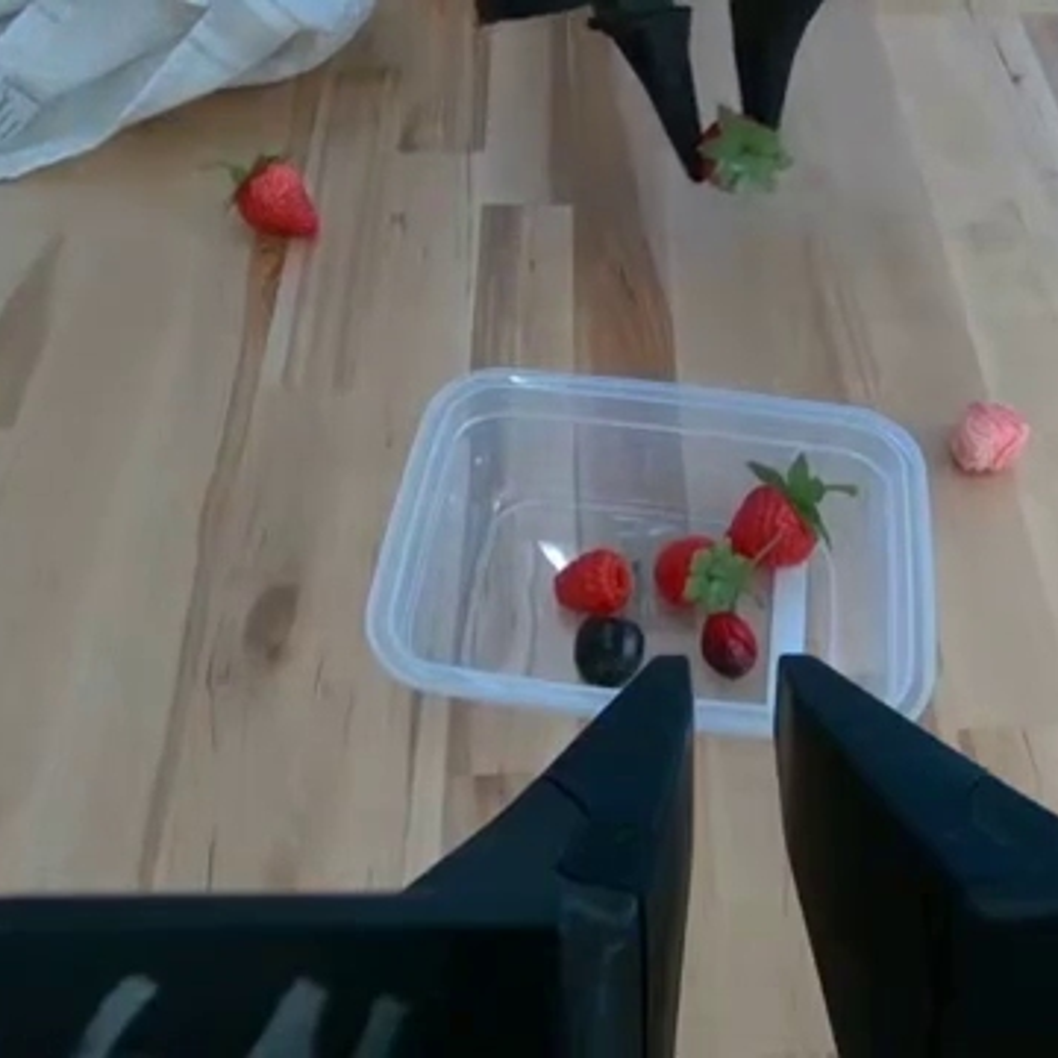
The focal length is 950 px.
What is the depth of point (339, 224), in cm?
44.5
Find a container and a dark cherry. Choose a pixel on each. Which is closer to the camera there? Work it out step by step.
Container: at (568, 465), depth ≈ 37.8 cm
Dark cherry: at (609, 648), depth ≈ 32.5 cm
Compare the depths: 32.5 < 37.8
Closer: dark cherry
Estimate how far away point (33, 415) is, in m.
0.38
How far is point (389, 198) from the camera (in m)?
0.46
